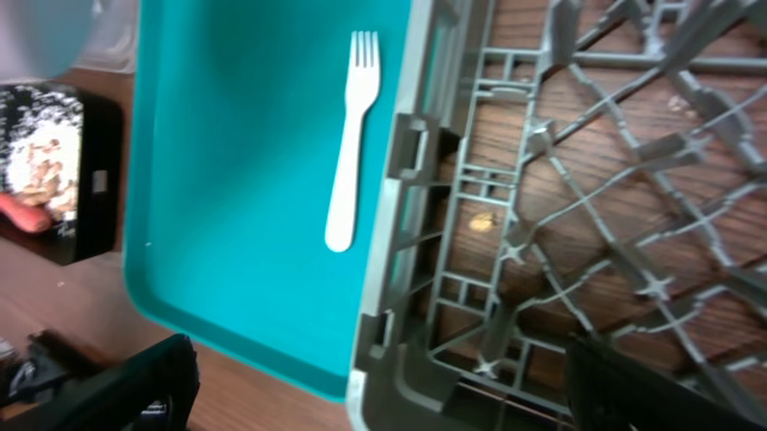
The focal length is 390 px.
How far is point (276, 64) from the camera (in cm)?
31.9
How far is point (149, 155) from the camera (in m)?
0.388
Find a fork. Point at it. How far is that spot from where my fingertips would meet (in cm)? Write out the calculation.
Where the fingertips would meet: pixel (379, 356), depth: about 9.5 cm
Fork: pixel (363, 79), depth: about 27.9 cm
Ahead = object depth - fingertip depth = 27.9 - 9.5 = 18.4 cm
Right of the fingertips: about -1.2 cm
Down from the fingertips: about -13.1 cm
Distance = sqrt(ahead^2 + right^2 + down^2) = sqrt(18.4^2 + (-1.2)^2 + (-13.1)^2) = 22.6 cm
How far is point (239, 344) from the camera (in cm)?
34.8
